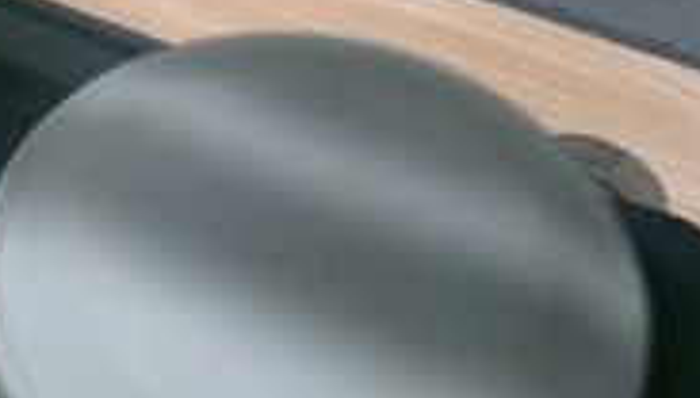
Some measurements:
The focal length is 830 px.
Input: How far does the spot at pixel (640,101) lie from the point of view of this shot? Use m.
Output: 0.37 metres.
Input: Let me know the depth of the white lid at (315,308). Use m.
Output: 0.07 metres.
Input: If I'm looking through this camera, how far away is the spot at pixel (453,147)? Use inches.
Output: 4 inches.
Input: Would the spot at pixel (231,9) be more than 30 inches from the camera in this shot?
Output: No.
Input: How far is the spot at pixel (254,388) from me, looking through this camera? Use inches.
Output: 3 inches.
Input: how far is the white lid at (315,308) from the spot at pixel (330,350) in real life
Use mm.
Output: 4 millimetres.
